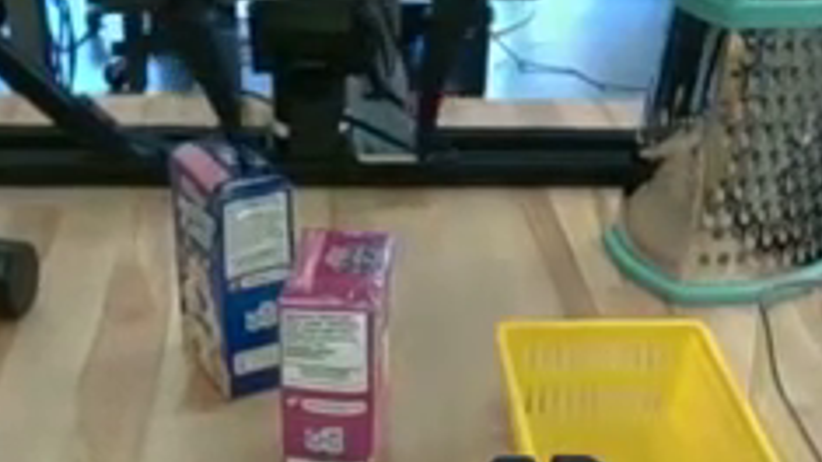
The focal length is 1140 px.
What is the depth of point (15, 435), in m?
0.577
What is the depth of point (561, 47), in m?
3.372
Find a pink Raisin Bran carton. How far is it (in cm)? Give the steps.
Pixel: (344, 260)
Edges: (283, 374), (384, 381)
Size in pixels = √((384 − 283)² + (381 − 374)²) = 101 px
Physical size ≈ 4.4 cm
Distance from the camera = focal length × physical size / size in pixels = 1140 × 4.4 / 101 = 49.7 cm
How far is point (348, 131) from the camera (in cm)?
85.2
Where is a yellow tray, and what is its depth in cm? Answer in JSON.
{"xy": [624, 397], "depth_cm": 60.5}
